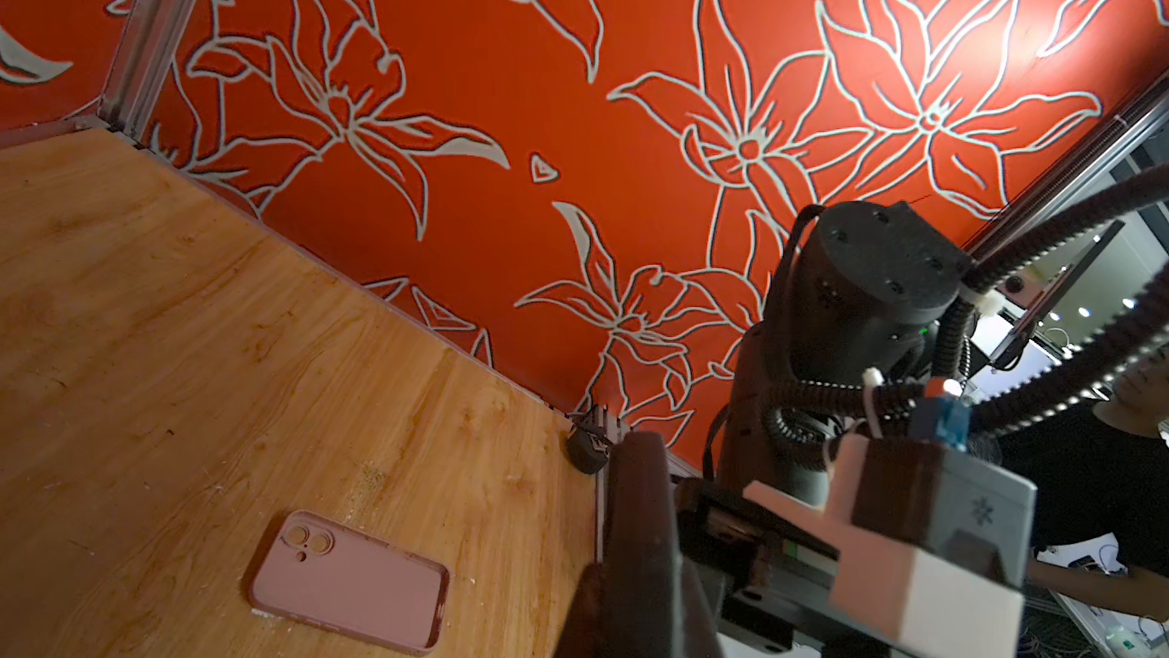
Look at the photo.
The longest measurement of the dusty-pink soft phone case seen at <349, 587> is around 0.152m.
